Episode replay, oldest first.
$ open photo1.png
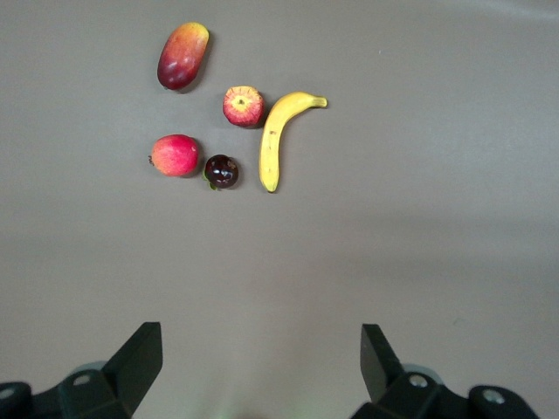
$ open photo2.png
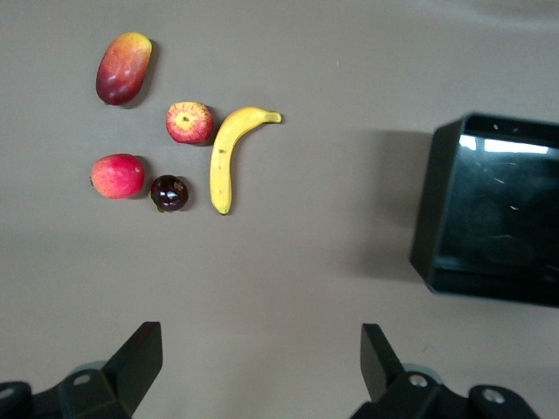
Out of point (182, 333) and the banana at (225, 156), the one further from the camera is point (182, 333).
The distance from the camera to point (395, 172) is 0.573 m.
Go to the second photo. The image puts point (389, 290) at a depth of 0.602 m.
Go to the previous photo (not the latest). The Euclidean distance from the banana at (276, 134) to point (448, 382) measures 0.594 m.
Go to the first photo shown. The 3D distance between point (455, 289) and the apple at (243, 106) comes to 0.520 m.
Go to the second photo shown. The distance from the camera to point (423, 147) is 0.565 m.
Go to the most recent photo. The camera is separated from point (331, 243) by 0.595 m.
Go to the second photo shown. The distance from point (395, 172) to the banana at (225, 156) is 0.285 m.
